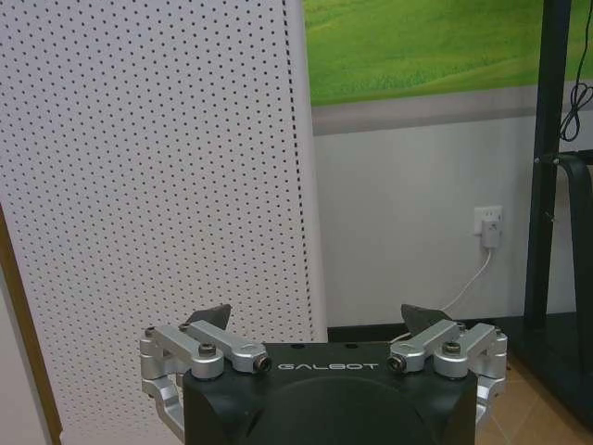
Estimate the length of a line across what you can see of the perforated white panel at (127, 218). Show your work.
True size ≈ 53.4 cm
Endpoints: (8, 227), (312, 205)
Size in pixels = √((312 − 8)² + (227 − 205)²) = 305 px
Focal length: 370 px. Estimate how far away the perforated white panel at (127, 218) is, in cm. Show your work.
Distance = focal length × true size ÷ size in pixels = 370 × 53.4 ÷ 305 = 64.8 cm
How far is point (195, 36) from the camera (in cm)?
55.1
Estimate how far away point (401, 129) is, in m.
1.065
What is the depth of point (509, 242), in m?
1.126
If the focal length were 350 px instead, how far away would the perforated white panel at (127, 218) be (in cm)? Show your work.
Distance = focal length × true size ÷ size in pixels = 350 × 53.4 ÷ 305 = 61.3 cm
